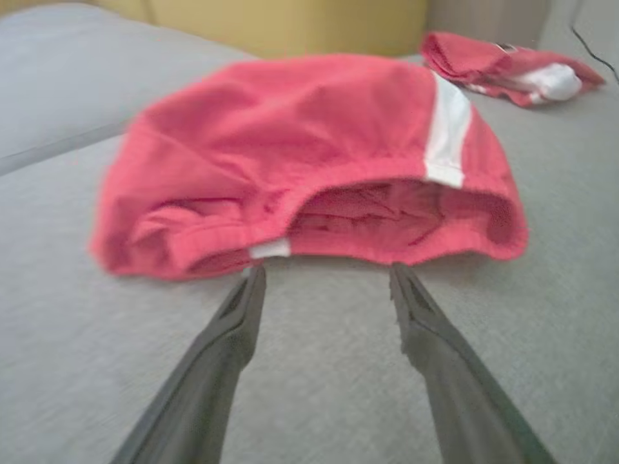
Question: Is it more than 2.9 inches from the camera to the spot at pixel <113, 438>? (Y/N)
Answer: Y.

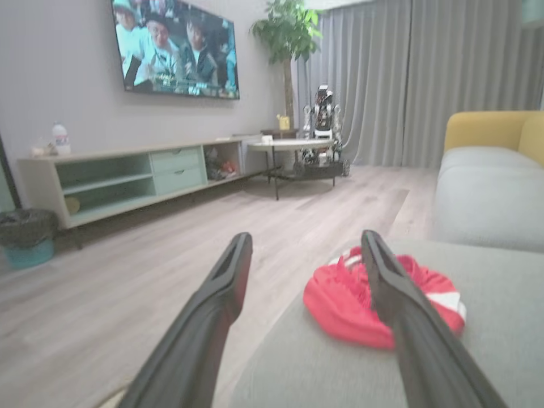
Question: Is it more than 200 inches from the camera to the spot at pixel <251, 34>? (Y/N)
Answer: N.

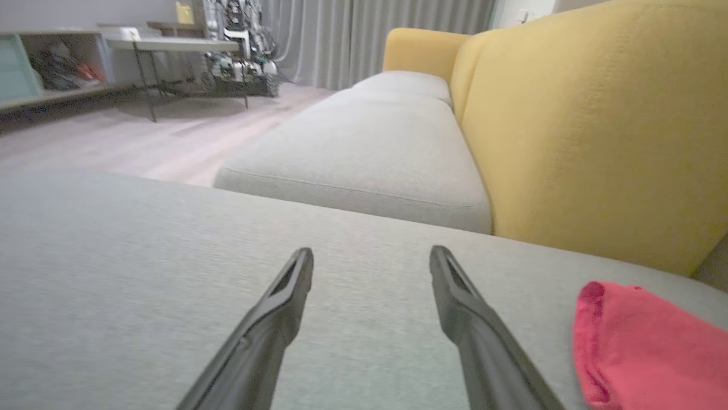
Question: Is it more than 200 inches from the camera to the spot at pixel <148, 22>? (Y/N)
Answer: N.

